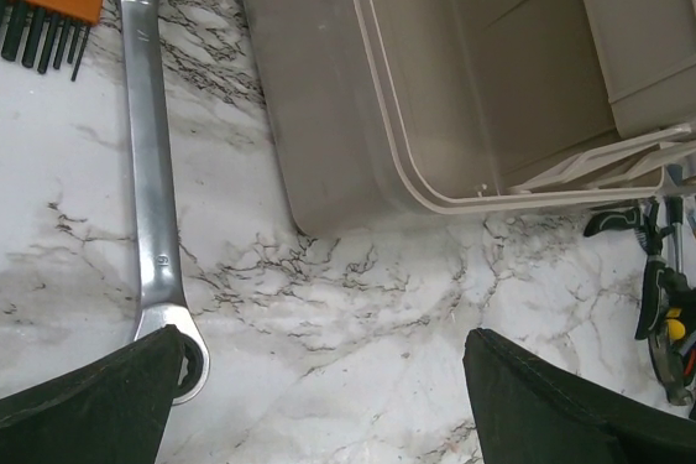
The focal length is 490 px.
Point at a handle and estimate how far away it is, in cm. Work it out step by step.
Position in the image: (153, 188)
Endpoints: (133, 149), (170, 146)
Size in the image = √((170 − 133)² + (149 − 146)²) = 37 px
True size ≈ 1.7 cm
Distance from the camera = focal length × true size ÷ size in the image = 490 × 1.7 ÷ 37 = 22.5 cm
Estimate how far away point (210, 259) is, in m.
0.24
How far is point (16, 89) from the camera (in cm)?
20.3
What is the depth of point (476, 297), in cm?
34.3
